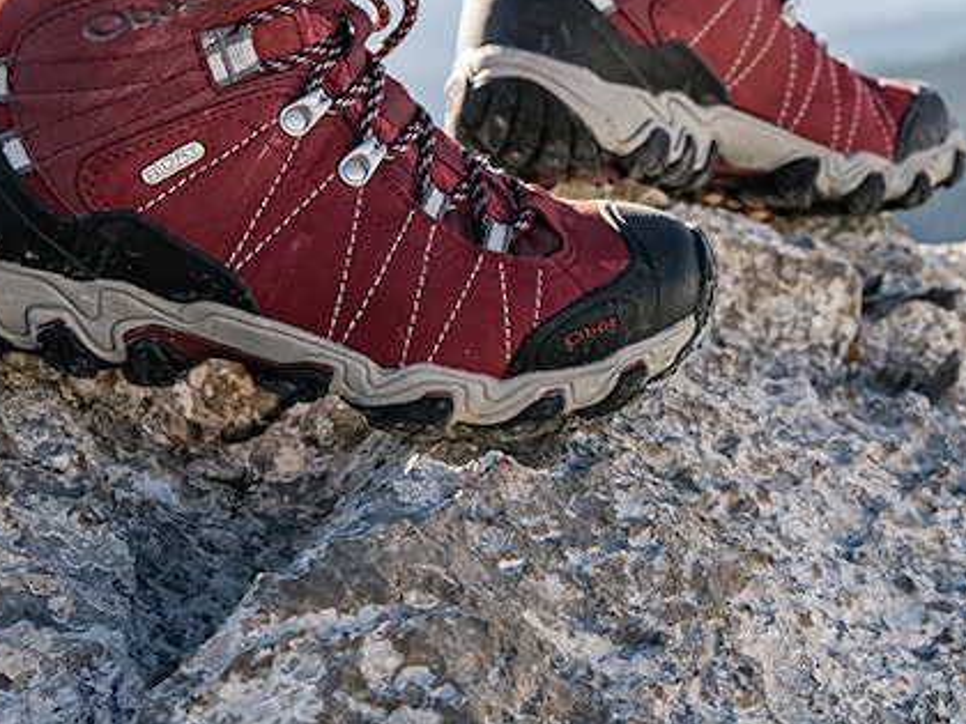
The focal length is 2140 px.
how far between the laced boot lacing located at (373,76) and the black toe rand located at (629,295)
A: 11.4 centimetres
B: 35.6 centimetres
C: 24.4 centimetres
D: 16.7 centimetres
A: 11.4 centimetres
